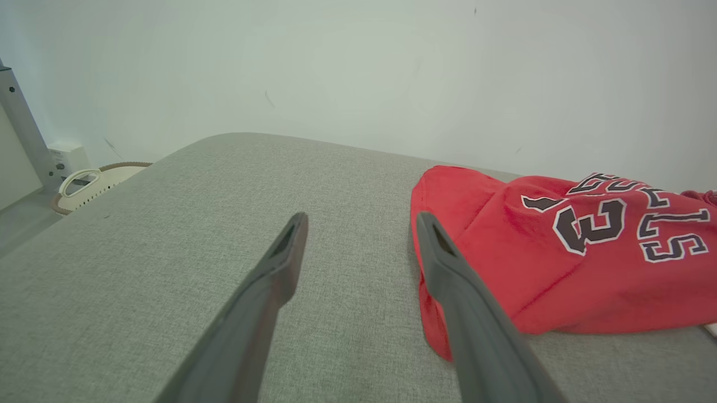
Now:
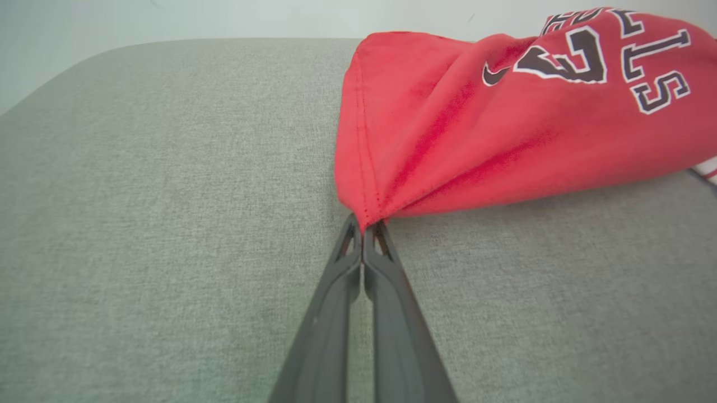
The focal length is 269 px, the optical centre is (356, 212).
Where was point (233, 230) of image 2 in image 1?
[312, 309]
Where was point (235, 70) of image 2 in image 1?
[326, 176]
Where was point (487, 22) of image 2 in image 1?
[533, 155]
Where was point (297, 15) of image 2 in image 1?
[374, 128]
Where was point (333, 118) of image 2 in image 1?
[394, 232]
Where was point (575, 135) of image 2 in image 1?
[588, 289]
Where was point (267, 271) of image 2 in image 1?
[331, 347]
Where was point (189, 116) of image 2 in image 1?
[291, 209]
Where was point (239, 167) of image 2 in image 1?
[322, 258]
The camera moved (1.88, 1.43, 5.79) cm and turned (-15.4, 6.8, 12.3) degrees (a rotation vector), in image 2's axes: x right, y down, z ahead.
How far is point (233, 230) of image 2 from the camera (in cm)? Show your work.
In image 1: (312, 309)
Lens distortion: small
With the camera's turn undone = (312, 309) rotated by (15.4, -6.8, -12.3) degrees = (296, 245)
Disparity in x = 296 - 233 = 63 px
Pixels from centre = 296 - 356 = -60 px
Depth = (focal length × move right - pixels from centre × move ahead) / disparity = (269 × 1.88 - (-60) × 5.79) / 63 = (505.72 - (-347.4)) / 63 = 853.12 / 63 = 13.5 cm
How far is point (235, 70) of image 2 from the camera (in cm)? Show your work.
In image 1: (326, 176)
Lens distortion: small
With the camera's turn undone = (326, 176) rotated by (15.4, -6.8, -12.3) degrees = (274, 108)
Disparity in x = 274 - 235 = 39 px
Pixels from centre = 274 - 356 = -82 px
Depth = (focal length × move right - pixels from centre × move ahead) / disparity = (269 × 1.88 - (-82) × 5.79) / 39 = (505.72 - (-474.78)) / 39 = 980.5 / 39 = 25.1 cm
